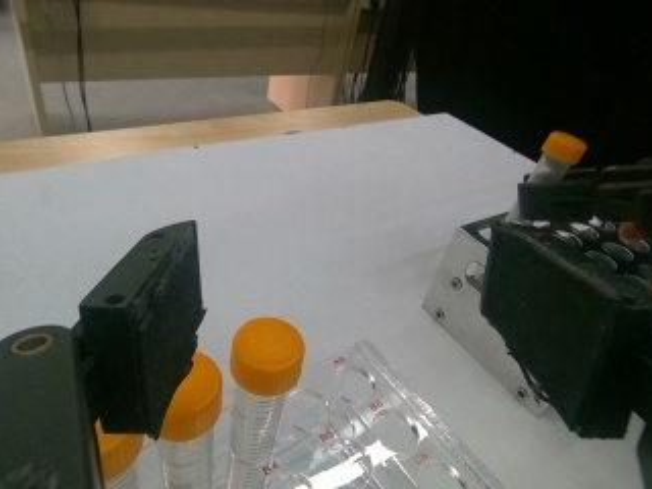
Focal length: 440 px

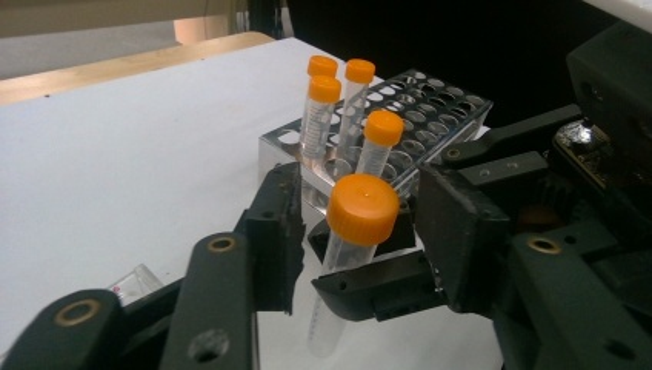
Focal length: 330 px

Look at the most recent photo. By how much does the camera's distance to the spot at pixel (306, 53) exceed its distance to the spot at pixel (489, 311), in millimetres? 490
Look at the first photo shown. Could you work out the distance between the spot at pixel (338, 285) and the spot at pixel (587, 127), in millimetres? 1031
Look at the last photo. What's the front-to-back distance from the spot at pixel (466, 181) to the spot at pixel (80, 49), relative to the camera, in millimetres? 1740
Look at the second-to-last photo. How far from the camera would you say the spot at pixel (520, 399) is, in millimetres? 275
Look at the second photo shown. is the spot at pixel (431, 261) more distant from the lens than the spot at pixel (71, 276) no
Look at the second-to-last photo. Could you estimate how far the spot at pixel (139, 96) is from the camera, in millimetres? 2100
